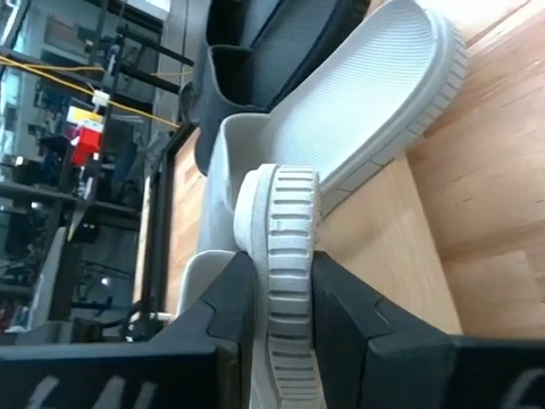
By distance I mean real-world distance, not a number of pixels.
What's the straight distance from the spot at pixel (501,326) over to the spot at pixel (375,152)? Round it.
0.11 meters
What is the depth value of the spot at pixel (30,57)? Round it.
3.44 meters
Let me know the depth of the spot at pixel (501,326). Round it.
0.19 meters
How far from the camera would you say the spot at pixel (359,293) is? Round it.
0.08 meters
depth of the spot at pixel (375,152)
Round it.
0.20 meters
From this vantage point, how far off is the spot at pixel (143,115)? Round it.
3.59 meters
